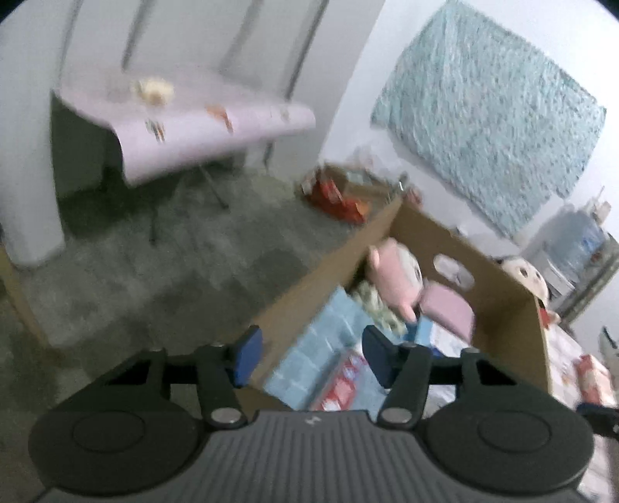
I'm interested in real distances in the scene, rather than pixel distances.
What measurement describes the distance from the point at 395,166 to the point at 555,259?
3.930ft

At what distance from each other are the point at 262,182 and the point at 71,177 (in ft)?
2.997

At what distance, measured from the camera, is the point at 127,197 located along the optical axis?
96.3 cm

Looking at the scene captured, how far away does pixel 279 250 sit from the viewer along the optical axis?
1046mm

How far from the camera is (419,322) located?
0.362 metres

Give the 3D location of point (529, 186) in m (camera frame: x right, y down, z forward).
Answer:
(1.336, -0.446, 1.339)

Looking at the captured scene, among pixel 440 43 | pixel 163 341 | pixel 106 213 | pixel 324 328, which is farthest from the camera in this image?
pixel 440 43

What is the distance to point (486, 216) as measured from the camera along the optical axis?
5.125ft

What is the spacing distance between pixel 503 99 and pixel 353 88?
927 millimetres

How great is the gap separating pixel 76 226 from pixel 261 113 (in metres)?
0.751

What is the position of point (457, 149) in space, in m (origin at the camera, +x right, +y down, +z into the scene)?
(0.885, -0.666, 1.489)

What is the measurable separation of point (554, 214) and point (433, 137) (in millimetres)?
942

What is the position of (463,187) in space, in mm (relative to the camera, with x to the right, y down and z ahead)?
(944, -443, 1568)

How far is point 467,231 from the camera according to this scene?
166.3cm

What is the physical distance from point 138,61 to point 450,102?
1619 millimetres

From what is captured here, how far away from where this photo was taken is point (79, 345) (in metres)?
0.512

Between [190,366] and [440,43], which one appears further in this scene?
[440,43]

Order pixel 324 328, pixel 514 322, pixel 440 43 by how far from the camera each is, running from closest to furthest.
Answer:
pixel 324 328
pixel 514 322
pixel 440 43

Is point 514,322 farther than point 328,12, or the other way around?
point 328,12

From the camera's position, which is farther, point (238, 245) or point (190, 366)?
point (238, 245)

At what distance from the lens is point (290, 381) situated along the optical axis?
0.764ft

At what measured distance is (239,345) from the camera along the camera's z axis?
9.9 centimetres

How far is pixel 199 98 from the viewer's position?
0.659 metres
